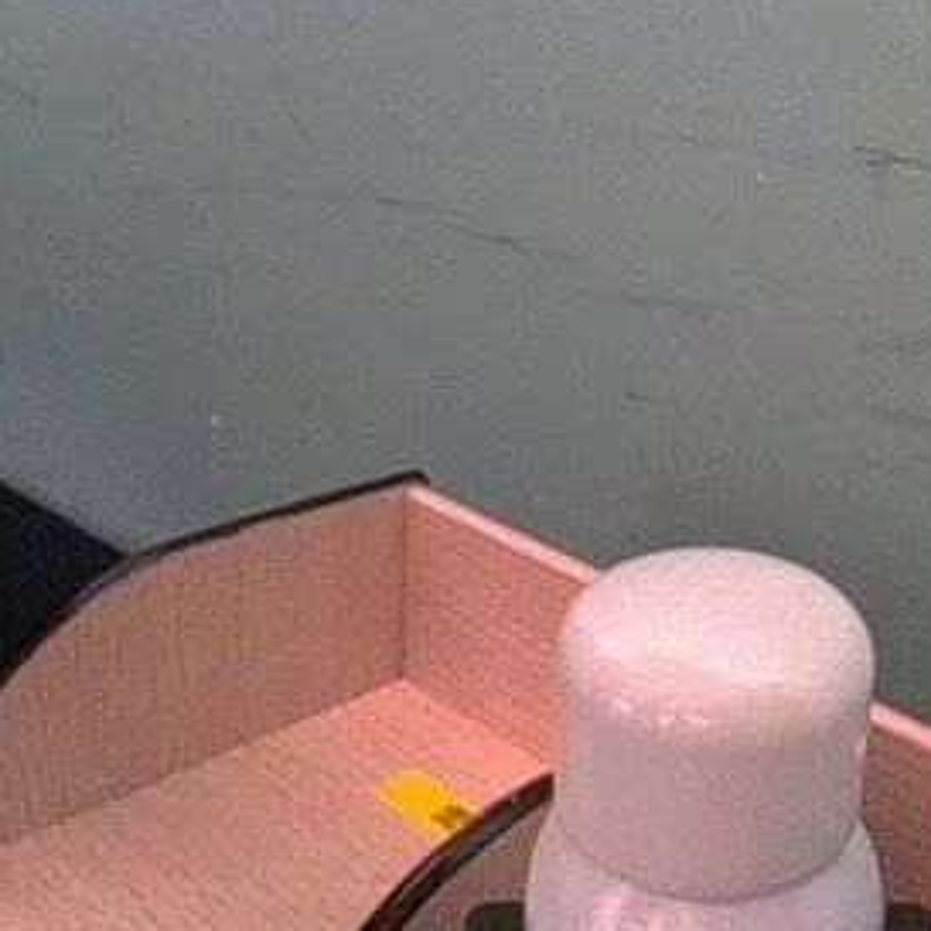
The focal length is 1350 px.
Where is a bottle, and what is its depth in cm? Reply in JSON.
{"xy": [704, 884], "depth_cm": 13.3}
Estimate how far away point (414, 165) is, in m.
0.415
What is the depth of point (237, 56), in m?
0.454
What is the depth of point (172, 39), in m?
0.473
